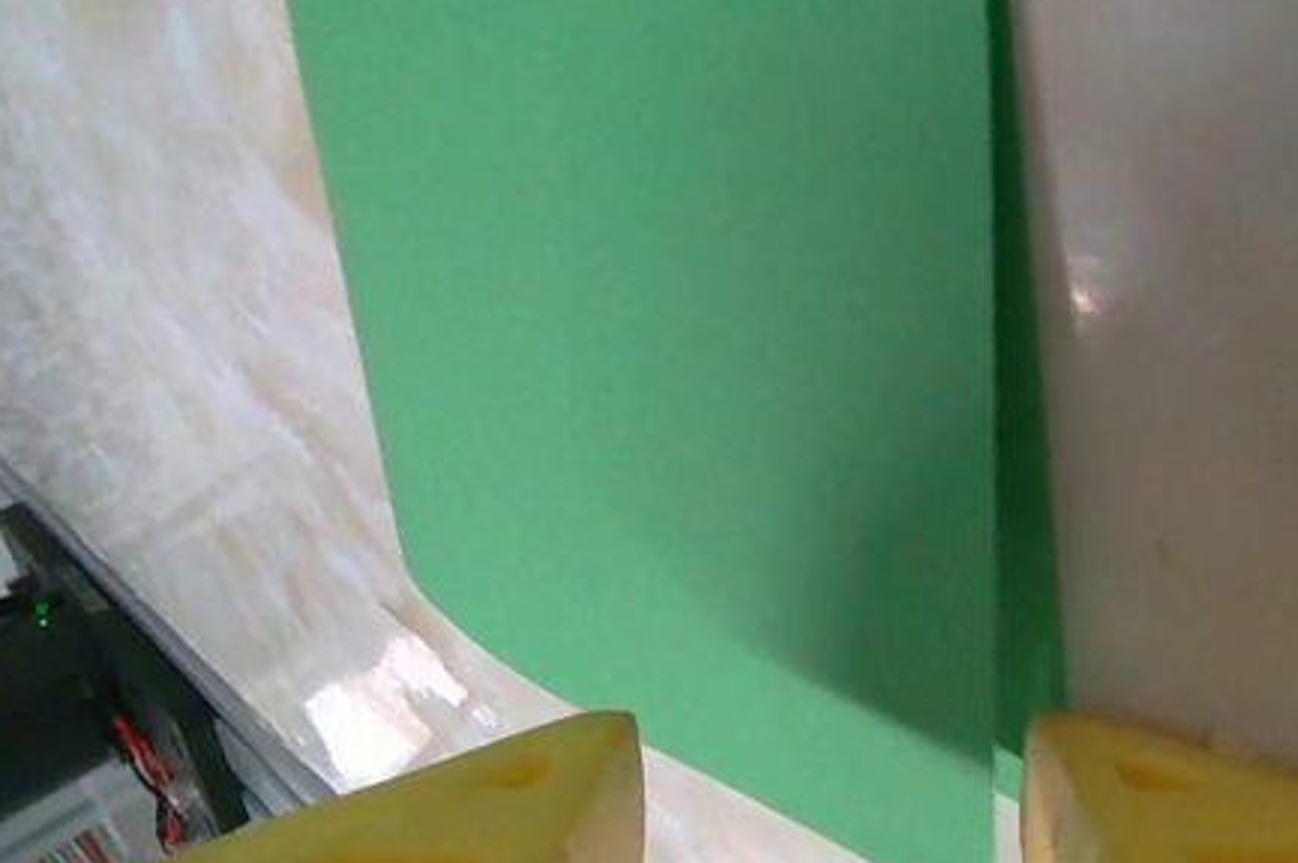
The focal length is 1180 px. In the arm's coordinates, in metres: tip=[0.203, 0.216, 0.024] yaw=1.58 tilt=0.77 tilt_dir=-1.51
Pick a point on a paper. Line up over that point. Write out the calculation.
Paper: pixel (649, 136)
Where the gripper would land: (947, 679)
Error right in the picture ≈ -0.036 m
Error up in the picture ≈ 0.041 m
Picture right, in the arm's axes = (cos(yaw), sin(yaw)) = (cos(1.58), sin(1.58)) = (-0.009, 1.000)
Picture up, in the arm's axes = (-sin(yaw), cos(yaw)) = (-1.000, -0.009)
Move = error right × picture right + error up × picture up = -0.036 × (-0.009, 1.000) + 0.041 × (-1.000, -0.009) = (-0.041, -0.036) m
Goal = tip + move = (0.203, 0.216) + (-0.041, -0.036) = (0.162, 0.180) m
Length of the move = √((-0.041)² + (-0.036)²) = 0.055 m
Lined up before moving (within 0.02 m)? 0.055 ≥ 0.02, so no
